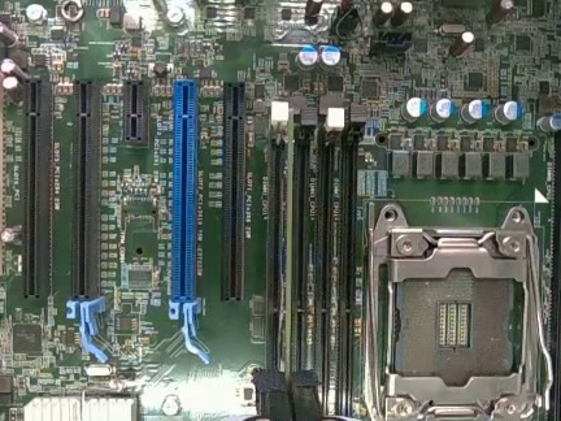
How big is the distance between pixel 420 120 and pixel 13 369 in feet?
0.672

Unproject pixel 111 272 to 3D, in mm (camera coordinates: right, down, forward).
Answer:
(-72, 26, 215)

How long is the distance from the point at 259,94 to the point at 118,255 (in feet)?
0.298

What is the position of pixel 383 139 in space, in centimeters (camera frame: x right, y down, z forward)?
(4.4, -3.0, 22.2)

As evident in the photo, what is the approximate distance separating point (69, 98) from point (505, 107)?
184mm

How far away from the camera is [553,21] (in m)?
0.229

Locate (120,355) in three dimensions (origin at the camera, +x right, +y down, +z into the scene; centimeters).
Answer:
(-6.9, 6.2, 21.4)

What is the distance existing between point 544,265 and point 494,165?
5.1cm

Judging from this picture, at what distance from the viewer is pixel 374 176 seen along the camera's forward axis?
0.223 metres

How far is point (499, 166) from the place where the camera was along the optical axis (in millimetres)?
220

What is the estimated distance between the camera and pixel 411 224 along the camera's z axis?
0.223 meters

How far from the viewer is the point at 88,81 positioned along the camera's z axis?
205mm

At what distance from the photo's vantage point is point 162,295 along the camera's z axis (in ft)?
0.709

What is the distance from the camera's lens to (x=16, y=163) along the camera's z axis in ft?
0.698

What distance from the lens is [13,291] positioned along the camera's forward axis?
0.696 feet

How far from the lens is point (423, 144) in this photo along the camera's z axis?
224 mm

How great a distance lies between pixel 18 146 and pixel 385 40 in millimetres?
160

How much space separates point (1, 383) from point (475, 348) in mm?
203
